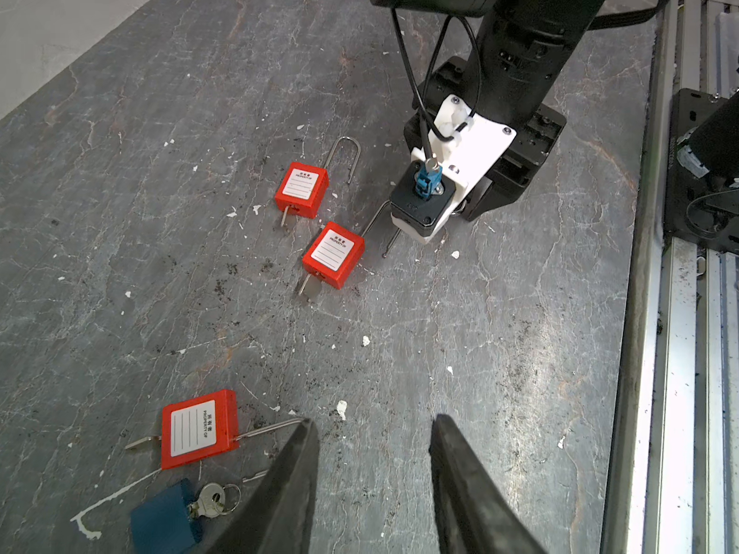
In the real scene, the small silver key at x=210, y=499 and pixel x=427, y=35 are separated by 52.7 cm, point to point.
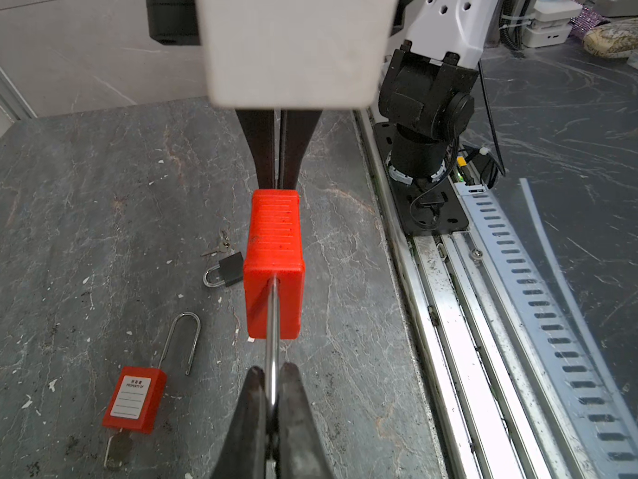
In the real scene, pixel x=445, y=151 and the steel shackle at x=273, y=323 are separated by 35.8 cm, point to point.
